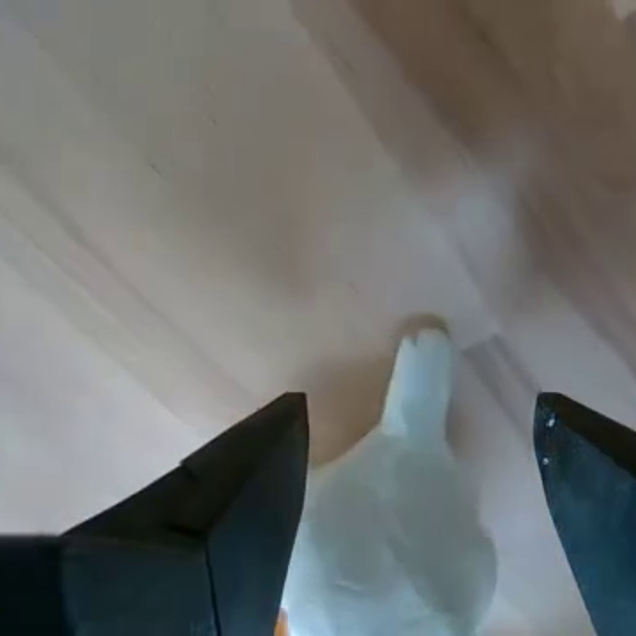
End effector frame, image vertical: up or down toward the whitish garlic bulb at (400, 513)? Answer in a sentence.
Answer:
Nudge it down.
Need the left-right offset of the whitish garlic bulb at (400, 513) wrt the fingertips. Answer in a sentence.
Answer:
I'd say 0.5 cm to the left.
Advance the TCP 2.4 cm along its approach direction: would it remain short of the whitish garlic bulb at (400, 513)?
Answer:
No.
